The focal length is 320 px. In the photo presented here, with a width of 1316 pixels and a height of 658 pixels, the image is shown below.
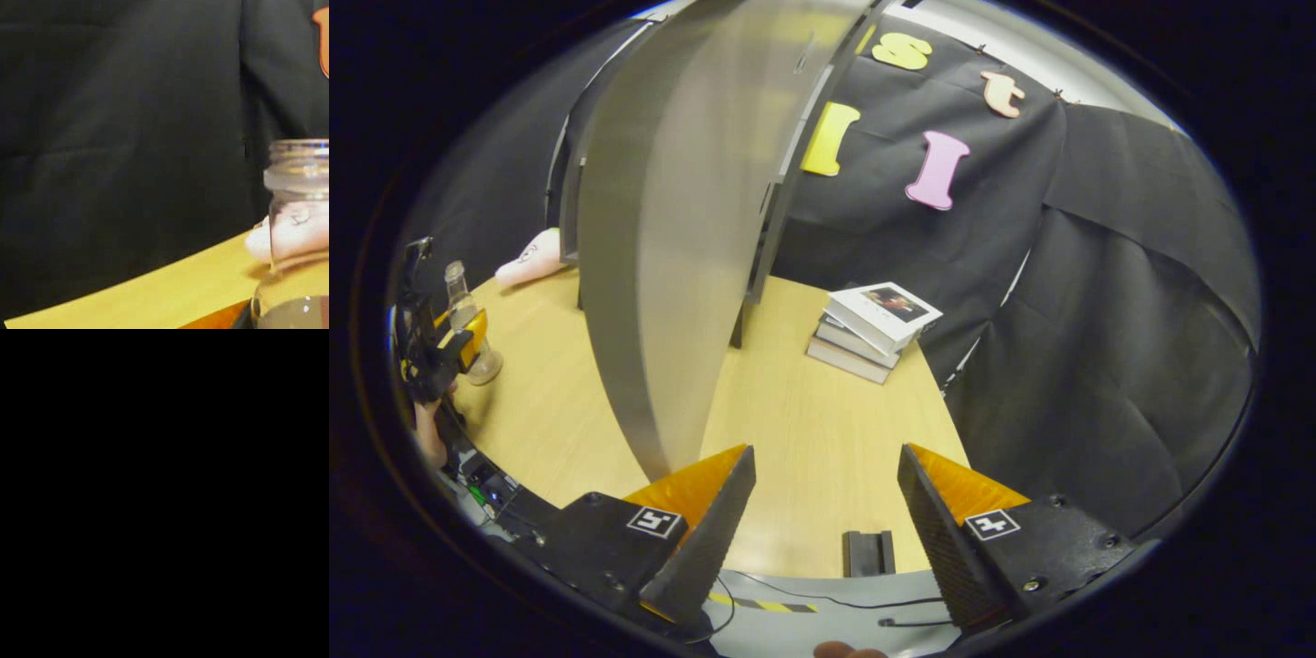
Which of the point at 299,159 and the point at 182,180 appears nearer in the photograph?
the point at 299,159

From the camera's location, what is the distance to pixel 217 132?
0.85 meters

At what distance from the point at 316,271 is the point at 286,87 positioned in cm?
78.5

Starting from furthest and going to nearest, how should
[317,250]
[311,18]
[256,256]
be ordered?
[311,18]
[256,256]
[317,250]

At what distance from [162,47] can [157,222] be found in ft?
1.72

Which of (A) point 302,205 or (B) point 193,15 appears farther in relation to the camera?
(B) point 193,15

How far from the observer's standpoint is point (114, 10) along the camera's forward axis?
2.523 feet

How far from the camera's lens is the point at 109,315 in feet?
1.19

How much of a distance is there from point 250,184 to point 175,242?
29.4 centimetres

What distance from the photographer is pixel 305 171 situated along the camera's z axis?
94mm

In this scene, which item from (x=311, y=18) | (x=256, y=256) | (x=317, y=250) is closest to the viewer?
(x=317, y=250)

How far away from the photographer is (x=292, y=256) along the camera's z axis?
10.0 cm

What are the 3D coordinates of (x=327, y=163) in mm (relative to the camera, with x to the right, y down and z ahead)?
(54, 0, 91)

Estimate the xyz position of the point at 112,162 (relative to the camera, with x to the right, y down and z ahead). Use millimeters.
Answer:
(-141, -7, 808)

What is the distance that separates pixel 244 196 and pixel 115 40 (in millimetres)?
628

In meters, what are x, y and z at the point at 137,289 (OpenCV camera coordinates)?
(-0.059, 0.195, 0.421)

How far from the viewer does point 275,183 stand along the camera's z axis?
10.2cm

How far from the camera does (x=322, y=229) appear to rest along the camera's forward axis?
0.298 ft

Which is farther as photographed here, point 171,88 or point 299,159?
point 171,88

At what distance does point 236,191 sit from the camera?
869 mm

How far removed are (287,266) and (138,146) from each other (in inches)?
28.70

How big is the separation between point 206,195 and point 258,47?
506mm

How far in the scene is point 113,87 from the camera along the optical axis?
0.80 meters
